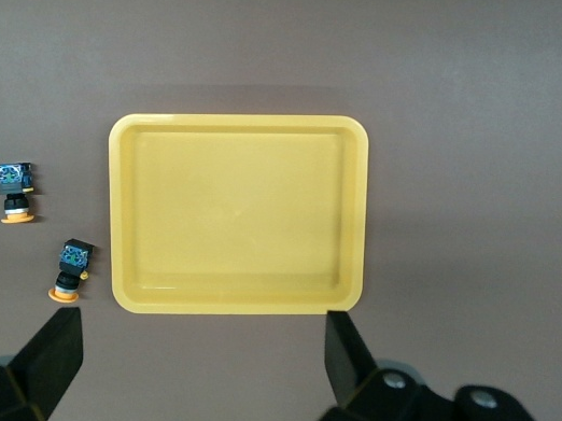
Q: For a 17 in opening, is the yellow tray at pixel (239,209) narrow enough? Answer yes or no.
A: yes
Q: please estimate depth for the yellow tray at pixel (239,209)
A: The depth is 57.2 cm.
